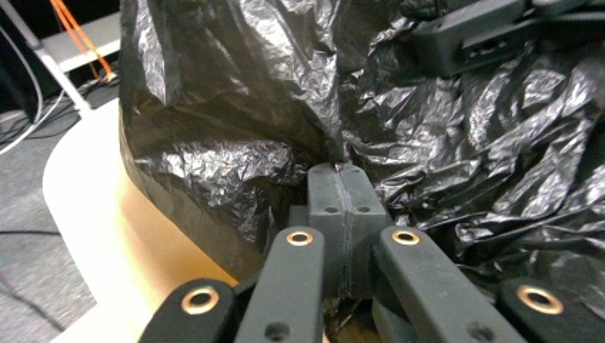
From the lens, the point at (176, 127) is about 4 inches away.
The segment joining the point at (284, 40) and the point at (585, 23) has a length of 4 inches.
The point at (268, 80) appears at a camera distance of 4 inches.
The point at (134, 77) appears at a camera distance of 4 inches.
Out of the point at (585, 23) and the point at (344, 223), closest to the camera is the point at (344, 223).
